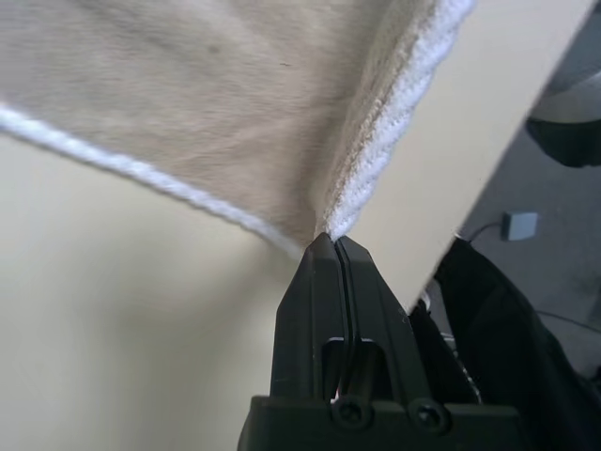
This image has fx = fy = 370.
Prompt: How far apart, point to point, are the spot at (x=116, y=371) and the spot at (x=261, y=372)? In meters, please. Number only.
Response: 0.086

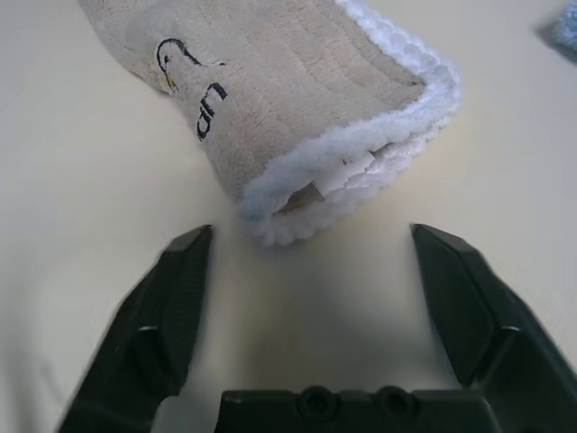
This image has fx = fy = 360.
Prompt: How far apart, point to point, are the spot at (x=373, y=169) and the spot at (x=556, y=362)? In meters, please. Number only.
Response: 0.089

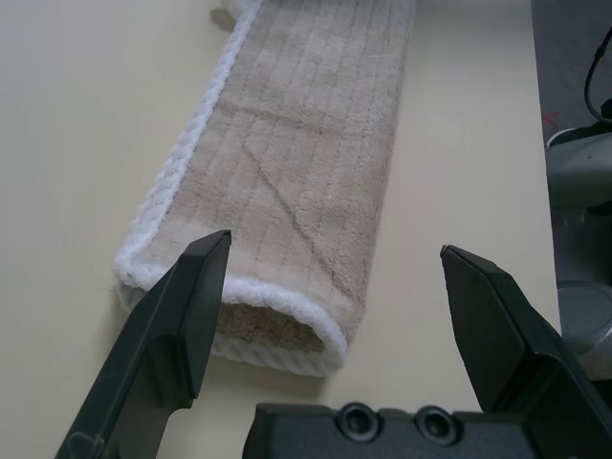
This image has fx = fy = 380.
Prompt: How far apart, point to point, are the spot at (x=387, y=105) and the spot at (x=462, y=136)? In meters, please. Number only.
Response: 0.050

